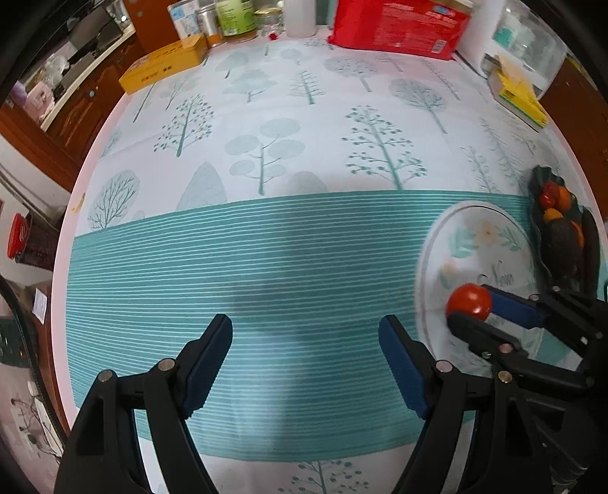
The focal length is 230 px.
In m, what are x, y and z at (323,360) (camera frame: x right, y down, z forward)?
(0.016, 0.075, 0.160)

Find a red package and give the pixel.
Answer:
(399, 27)

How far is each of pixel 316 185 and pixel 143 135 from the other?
0.862 feet

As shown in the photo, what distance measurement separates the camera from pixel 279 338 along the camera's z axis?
165 mm

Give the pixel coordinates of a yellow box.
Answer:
[521,97]

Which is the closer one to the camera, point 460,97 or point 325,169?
point 325,169

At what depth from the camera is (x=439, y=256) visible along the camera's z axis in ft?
0.584

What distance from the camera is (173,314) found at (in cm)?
17.1

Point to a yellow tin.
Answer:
(165,66)

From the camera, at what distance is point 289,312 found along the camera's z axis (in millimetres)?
170

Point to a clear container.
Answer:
[528,41]

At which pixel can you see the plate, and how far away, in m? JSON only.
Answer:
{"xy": [478, 231], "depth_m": 0.183}

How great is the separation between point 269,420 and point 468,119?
1.407 feet

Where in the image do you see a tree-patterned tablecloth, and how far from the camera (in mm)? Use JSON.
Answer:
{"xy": [285, 113], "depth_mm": 228}

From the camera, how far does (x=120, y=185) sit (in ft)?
0.702

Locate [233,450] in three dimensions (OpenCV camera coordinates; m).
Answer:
(-0.057, 0.160, 0.137)

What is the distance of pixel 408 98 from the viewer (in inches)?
9.35

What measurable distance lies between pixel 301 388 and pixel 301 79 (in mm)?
352

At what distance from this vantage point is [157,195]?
0.672 feet

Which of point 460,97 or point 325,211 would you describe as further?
point 460,97

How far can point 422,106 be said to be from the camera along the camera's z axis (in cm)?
23.3

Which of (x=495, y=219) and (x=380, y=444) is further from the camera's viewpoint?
(x=495, y=219)

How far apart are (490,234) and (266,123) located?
267 millimetres
